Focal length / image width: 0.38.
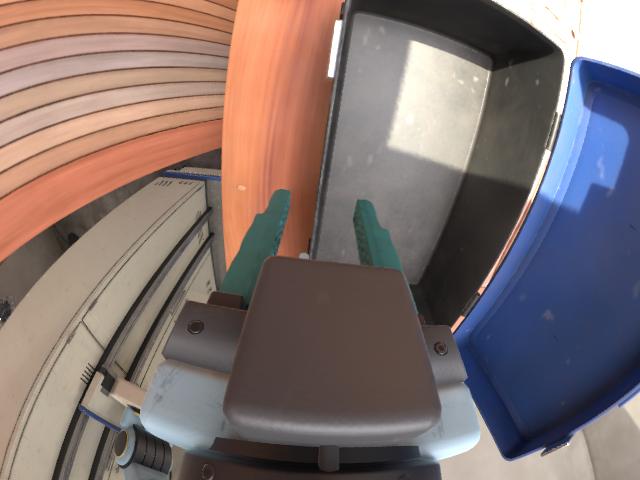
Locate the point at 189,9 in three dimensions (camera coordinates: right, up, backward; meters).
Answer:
(-0.349, 0.616, -0.375)

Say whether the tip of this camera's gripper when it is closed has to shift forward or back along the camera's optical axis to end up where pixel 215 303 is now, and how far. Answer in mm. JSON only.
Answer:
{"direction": "back", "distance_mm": 95}

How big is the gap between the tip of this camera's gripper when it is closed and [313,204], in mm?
166

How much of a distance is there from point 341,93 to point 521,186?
0.725ft

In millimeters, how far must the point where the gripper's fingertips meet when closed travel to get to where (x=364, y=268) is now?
120

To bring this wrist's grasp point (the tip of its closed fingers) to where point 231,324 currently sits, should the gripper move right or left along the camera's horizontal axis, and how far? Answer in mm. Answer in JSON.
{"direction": "left", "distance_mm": 25}

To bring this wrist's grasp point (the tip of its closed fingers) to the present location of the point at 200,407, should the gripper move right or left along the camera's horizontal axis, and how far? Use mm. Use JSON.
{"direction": "left", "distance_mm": 27}

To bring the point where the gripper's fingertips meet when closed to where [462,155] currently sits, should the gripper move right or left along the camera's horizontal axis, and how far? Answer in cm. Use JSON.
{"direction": "right", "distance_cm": 18.8}

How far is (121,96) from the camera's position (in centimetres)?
35.2

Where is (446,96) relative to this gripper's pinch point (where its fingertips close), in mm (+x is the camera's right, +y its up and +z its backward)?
(153, 151, -68)

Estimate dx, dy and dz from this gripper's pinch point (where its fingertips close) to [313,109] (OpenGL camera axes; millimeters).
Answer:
(-9, 130, -93)

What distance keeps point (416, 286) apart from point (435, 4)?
15.90 inches

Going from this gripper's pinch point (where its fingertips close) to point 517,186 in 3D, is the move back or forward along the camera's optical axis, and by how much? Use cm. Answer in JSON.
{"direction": "forward", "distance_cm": 2.4}

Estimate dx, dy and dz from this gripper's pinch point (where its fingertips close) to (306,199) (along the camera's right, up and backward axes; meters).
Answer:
(-0.020, 0.031, -0.160)

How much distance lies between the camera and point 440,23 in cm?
16.5

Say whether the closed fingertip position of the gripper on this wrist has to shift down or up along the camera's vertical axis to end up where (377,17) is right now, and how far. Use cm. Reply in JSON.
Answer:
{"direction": "up", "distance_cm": 22.6}

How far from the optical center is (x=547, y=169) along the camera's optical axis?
154mm

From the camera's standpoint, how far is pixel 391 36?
0.658 ft

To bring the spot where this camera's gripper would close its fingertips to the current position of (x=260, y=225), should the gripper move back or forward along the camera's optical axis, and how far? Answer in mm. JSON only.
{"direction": "back", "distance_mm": 48}

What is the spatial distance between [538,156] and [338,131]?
0.736 ft
